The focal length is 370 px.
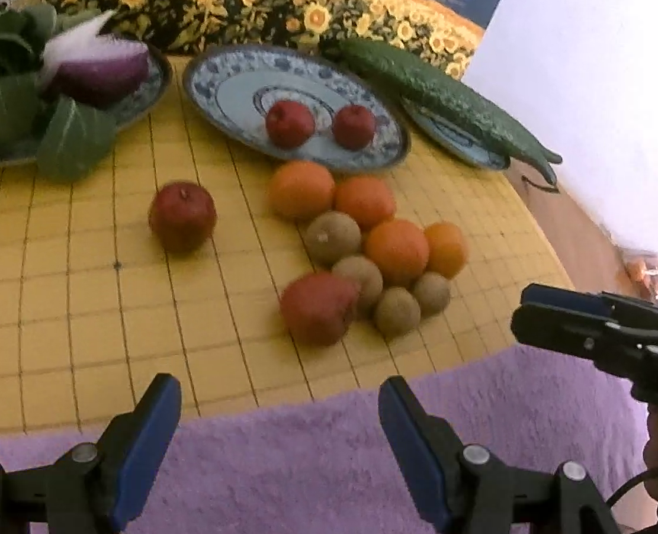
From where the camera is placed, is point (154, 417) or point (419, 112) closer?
point (154, 417)

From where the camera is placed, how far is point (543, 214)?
370 millimetres

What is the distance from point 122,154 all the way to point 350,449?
0.640 ft

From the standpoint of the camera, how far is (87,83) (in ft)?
0.469

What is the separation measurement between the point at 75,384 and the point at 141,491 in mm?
69

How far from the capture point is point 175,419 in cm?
9.6

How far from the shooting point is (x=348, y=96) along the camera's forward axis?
30.1 centimetres

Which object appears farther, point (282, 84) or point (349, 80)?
point (349, 80)

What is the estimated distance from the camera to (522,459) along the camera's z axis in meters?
0.160

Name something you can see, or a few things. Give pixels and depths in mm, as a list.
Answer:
- large blue patterned plate [233,87]: 246 mm
- cut red onion [93,64]: 139 mm
- purple towel [293,505]: 111 mm
- yellow grid mat [55,298]: 122 mm

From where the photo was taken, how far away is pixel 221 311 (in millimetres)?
152

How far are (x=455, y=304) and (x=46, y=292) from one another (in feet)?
0.722

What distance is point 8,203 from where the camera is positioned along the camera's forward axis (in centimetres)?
13.2

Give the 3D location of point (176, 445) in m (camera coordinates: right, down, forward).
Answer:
(-0.053, 0.064, 0.109)

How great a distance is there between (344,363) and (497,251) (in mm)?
176

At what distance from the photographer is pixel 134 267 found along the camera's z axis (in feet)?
0.478

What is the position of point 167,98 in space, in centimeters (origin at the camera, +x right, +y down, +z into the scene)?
(-11.1, -12.3, 22.1)
